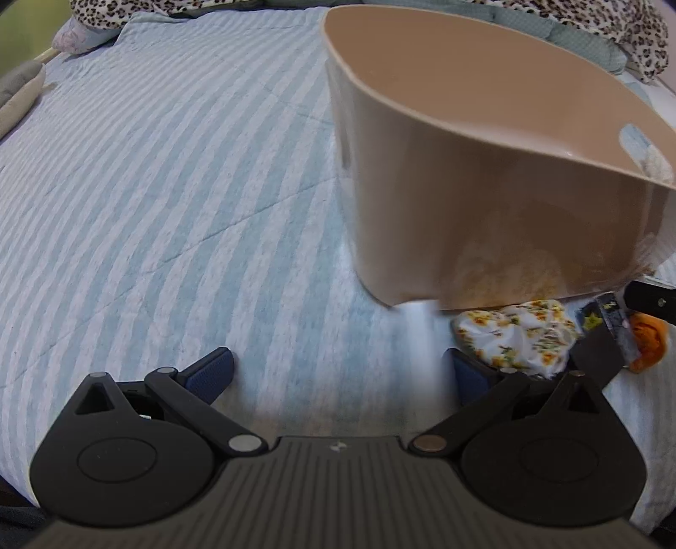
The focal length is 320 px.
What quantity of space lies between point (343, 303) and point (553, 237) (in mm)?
109

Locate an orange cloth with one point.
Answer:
(647, 342)

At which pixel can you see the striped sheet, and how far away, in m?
[169,190], 0.207 m

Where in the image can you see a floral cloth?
[520,334]

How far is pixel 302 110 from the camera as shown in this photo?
0.261 meters

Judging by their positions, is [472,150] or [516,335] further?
[516,335]

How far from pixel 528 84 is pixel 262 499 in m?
0.342

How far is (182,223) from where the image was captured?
0.192m

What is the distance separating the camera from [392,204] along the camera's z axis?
100 mm

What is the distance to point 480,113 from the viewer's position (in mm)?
248

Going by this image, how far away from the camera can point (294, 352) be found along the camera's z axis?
15.4cm

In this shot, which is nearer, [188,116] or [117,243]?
[117,243]

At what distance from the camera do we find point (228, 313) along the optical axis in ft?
0.532

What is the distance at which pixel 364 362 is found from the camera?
6.03 inches

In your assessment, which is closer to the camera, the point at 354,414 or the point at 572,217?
the point at 572,217

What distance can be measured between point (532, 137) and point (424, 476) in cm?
33.6

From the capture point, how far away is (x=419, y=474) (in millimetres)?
50

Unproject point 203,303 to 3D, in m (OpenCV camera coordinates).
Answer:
(-0.076, 0.016, 0.164)

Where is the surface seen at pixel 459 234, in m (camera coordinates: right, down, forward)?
(0.040, -0.013, 0.099)

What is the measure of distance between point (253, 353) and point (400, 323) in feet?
0.256

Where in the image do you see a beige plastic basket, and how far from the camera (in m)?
(465, 169), 0.074 m
